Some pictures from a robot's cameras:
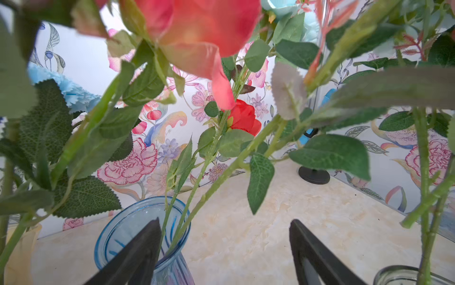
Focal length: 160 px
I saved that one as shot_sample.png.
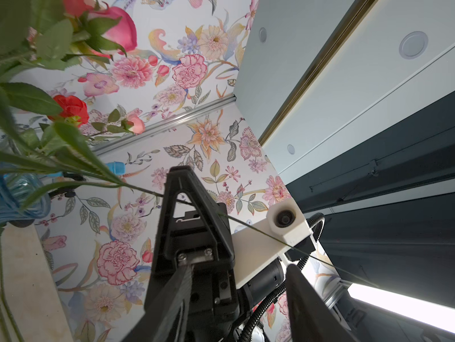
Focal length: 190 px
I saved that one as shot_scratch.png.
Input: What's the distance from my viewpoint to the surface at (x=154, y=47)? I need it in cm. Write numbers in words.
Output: Fifty-nine centimetres.
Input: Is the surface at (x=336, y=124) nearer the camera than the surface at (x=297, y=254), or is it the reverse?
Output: The surface at (x=297, y=254).
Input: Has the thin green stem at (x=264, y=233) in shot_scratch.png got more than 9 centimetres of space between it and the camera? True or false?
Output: True.
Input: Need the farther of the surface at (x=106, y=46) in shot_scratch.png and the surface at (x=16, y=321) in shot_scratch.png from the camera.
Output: The surface at (x=16, y=321) in shot_scratch.png.
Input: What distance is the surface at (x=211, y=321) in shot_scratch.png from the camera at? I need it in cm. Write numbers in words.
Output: Fourteen centimetres.
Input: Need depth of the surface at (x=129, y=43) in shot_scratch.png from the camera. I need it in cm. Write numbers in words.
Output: Twenty-five centimetres.
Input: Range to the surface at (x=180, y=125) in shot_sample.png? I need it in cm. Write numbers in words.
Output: Fifty centimetres.
